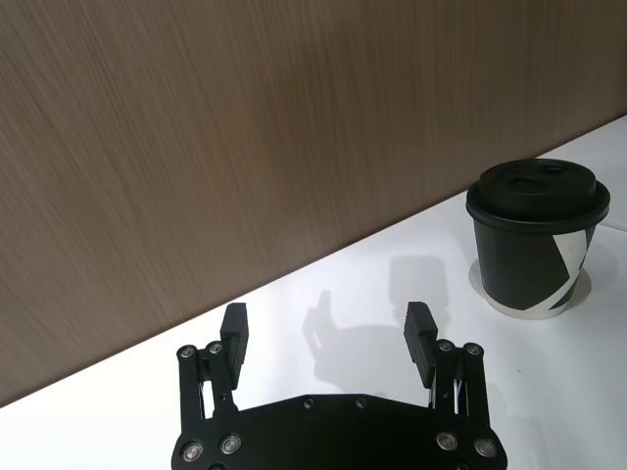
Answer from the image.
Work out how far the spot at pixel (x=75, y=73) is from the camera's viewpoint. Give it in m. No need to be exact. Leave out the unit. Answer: 0.27
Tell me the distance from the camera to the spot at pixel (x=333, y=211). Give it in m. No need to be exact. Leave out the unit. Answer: 0.42
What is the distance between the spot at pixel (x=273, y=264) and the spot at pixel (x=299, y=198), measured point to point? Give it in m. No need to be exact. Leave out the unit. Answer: 0.08
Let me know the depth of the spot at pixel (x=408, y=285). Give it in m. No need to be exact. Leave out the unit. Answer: 0.36
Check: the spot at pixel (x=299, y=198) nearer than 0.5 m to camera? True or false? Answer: True
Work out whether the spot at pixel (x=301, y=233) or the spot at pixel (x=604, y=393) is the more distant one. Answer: spot at pixel (x=301, y=233)
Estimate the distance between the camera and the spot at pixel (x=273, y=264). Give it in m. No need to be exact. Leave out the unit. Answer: 0.41
